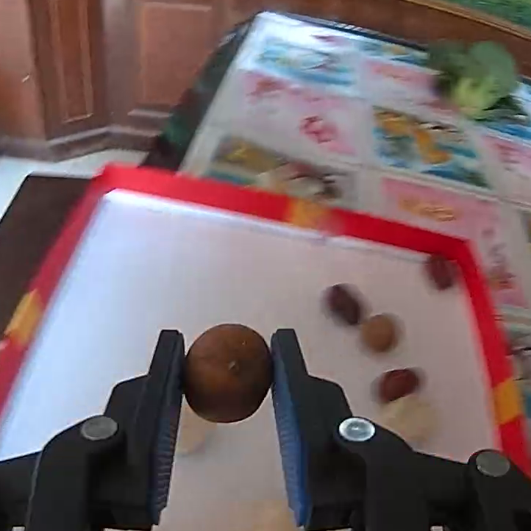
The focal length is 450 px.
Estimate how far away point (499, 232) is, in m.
0.338
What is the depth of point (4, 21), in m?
1.193
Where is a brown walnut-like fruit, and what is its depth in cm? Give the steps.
Location: (226, 365)
Edges: (227, 323), (227, 422)
Apparent span = 422 − 323 = 99 px
Real span ≈ 2.4 cm
Distance = focal length × real span ÷ apparent span = 450 × 2.4 ÷ 99 = 10.9 cm
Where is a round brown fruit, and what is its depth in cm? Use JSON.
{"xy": [382, 329], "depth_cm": 22.9}
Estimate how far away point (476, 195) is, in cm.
37.3
